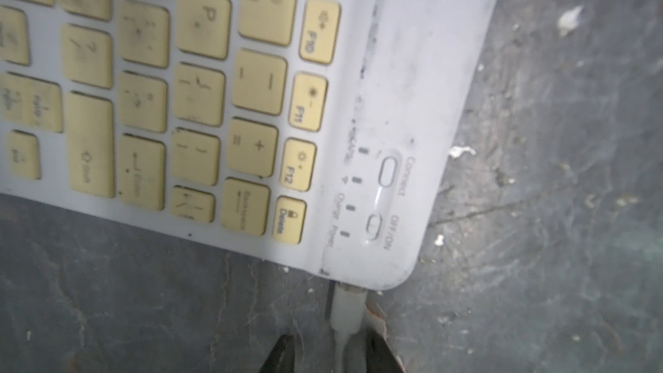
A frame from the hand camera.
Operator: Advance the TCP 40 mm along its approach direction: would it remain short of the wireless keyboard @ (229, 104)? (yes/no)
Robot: no
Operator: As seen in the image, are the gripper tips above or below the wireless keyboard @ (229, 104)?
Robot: below
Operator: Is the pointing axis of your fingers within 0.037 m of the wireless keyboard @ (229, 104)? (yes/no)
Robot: no
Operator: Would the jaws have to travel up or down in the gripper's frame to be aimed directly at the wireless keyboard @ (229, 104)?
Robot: up
